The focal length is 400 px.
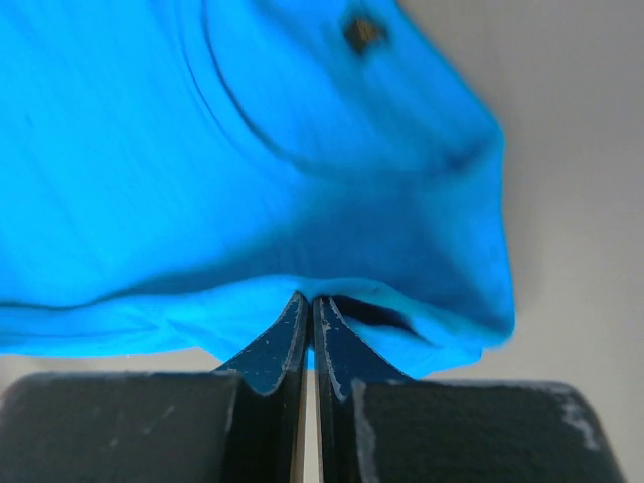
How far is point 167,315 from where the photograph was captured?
0.850ft

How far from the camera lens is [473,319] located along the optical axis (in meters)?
0.192

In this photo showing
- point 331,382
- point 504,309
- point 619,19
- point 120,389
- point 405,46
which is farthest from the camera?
point 504,309

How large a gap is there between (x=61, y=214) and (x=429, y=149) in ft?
0.889

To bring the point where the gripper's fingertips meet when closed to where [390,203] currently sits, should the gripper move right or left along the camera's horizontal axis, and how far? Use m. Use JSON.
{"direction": "right", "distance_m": 0.037}

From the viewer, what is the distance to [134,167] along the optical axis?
9.67 inches

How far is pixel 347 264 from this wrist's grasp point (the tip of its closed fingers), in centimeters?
6.4

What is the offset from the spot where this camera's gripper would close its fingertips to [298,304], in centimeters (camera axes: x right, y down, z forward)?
(-0.4, -0.1, -2.5)

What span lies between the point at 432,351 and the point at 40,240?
0.996 feet

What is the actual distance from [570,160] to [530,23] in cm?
5.4

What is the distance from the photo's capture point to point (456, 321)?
18.7 cm

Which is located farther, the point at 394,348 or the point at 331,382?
the point at 394,348

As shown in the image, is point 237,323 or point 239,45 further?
point 237,323

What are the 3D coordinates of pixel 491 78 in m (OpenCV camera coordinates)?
(0.067, -0.066, 0.155)

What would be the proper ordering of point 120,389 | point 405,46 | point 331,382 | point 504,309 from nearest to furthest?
1. point 120,389
2. point 331,382
3. point 405,46
4. point 504,309

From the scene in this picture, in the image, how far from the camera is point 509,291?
7.20 inches

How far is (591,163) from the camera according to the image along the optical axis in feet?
0.504

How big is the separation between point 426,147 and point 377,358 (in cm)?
11.8

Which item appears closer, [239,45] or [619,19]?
[619,19]

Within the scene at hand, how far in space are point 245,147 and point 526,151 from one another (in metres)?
0.134

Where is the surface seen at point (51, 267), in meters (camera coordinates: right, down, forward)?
(-0.213, 0.018, 0.307)

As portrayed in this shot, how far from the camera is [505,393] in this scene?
1.30 inches

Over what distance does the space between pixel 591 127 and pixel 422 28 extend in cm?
7.6

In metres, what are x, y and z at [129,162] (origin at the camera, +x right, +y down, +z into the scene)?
(-0.121, -0.052, 0.246)

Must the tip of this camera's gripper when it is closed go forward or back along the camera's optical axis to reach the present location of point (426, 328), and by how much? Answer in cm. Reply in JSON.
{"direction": "forward", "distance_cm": 3.3}

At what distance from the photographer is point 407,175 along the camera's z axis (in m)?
0.183

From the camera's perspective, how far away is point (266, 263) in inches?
9.07
